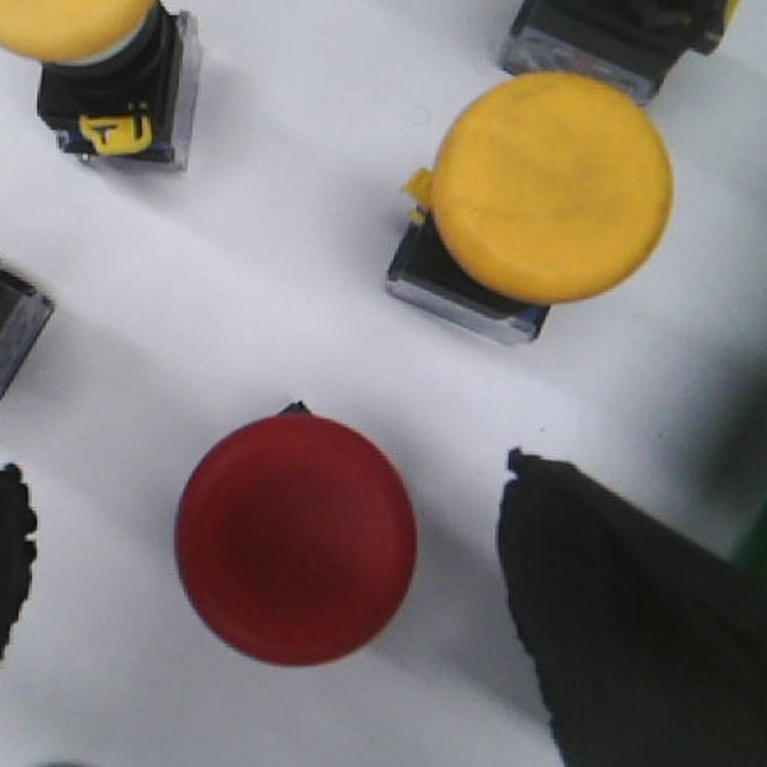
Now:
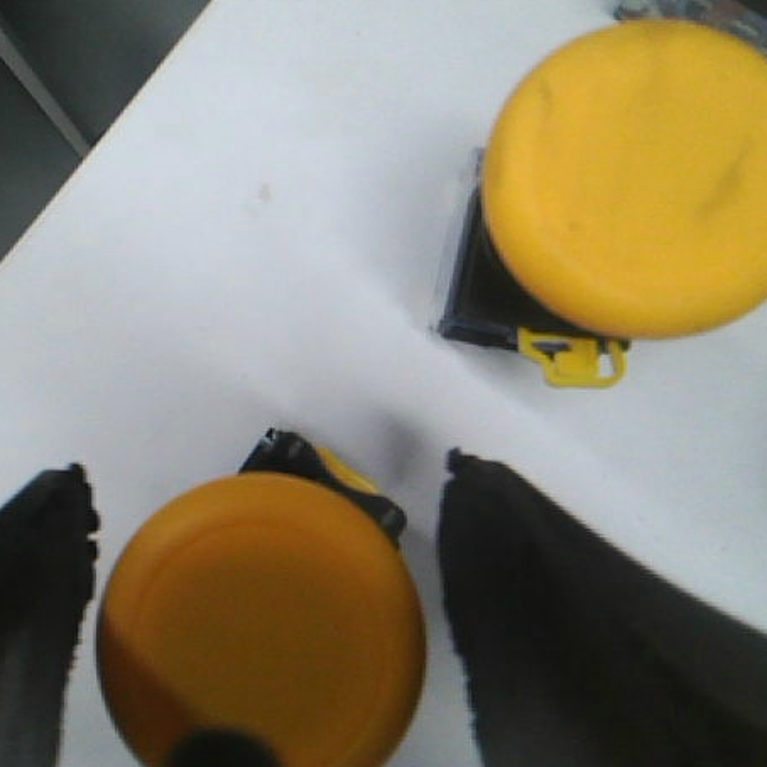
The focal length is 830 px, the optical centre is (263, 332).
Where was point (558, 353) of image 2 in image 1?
[106, 132]
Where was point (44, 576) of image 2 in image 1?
on the gripper
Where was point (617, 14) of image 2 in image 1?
out of view
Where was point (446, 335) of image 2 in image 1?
[63, 148]
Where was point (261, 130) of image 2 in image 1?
out of view
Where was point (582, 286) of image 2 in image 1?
[7, 27]
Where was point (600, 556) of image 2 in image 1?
on the gripper
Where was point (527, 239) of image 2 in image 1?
out of view
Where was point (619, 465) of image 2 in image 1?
[227, 247]
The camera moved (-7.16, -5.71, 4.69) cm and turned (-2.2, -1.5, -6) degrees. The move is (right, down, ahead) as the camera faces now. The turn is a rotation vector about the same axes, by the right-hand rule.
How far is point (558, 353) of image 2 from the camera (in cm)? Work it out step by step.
Match in image 1: (106, 132)
Lens distortion: small
With the camera's turn undone = (106, 132) rotated by (2.2, 1.5, 6) degrees = (150, 85)
Parallax in x = 150 − 558 = -408 px
Pixels from centre = 150 − 263 = -113 px
Depth = (focal length × move right − pixels from centre × move ahead) ÷ parallax = (830 × (-7.16) − (-113) × 4.69) ÷ (-408) = (-5942.8 − (-529.97)) ÷ (-408) = -5412.83 ÷ (-408) = 13.3 cm
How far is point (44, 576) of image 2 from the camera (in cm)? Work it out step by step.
Match in image 1: it moves with the camera, so can't triangulate
Depth by eye ≈ 8.4 cm
